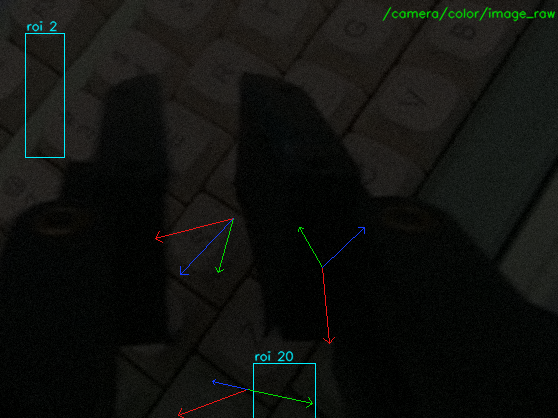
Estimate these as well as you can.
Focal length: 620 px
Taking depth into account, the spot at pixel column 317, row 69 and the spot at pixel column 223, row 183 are 3.5 cm apart.
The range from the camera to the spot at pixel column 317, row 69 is 14.9 cm.
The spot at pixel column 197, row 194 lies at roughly 14.4 cm from the camera.
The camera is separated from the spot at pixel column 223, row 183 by 14.6 cm.
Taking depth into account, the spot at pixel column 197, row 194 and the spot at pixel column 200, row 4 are 5.0 cm apart.
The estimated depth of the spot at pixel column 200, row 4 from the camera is 15.4 cm.
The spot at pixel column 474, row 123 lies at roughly 14.1 cm from the camera.
